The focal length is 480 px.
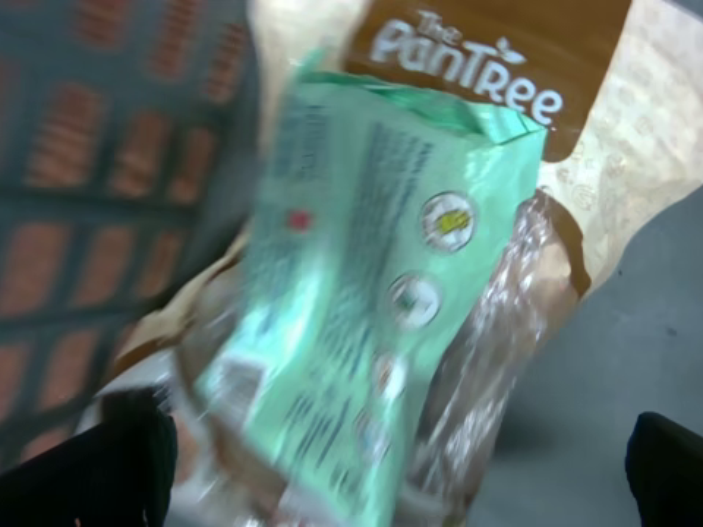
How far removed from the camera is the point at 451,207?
0.336 ft

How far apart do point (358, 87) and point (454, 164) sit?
3.4cm

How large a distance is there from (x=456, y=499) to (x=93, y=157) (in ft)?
0.48

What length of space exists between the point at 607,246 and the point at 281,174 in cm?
9.4

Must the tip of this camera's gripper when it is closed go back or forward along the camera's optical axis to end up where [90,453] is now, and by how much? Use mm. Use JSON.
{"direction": "back", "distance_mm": 17}

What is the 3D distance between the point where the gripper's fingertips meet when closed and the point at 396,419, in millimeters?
27

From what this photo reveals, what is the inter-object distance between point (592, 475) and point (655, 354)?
0.05 meters

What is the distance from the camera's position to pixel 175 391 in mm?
174

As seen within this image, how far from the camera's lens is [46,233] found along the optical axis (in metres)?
0.13

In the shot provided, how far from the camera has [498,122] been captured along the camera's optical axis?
0.336 ft

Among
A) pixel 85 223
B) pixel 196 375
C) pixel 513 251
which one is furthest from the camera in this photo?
pixel 196 375

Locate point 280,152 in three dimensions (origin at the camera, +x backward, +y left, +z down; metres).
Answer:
(-0.133, 0.019, -0.030)

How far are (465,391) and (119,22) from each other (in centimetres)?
13.2

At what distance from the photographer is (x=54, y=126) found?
0.12 m

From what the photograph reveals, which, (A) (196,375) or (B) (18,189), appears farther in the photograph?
(A) (196,375)

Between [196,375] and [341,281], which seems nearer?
[341,281]

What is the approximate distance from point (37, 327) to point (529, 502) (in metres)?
0.17

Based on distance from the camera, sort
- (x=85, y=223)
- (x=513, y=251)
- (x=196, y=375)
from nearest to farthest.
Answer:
(x=513, y=251) → (x=85, y=223) → (x=196, y=375)

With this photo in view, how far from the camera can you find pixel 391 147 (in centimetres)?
10.9

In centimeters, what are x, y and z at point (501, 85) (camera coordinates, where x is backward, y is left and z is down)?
(-12.0, -3.9, -4.6)

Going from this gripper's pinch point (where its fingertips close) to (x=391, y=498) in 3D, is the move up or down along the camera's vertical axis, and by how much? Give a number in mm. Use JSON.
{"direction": "down", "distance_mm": 30}

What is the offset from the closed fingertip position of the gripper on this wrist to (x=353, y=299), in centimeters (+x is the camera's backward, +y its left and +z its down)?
(-2.6, 0.8, -2.5)

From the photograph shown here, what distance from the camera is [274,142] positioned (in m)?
0.13

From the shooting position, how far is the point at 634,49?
123mm

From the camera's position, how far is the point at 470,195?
0.330 feet

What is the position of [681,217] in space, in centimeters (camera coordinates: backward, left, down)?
(-14.8, -11.1, -1.5)
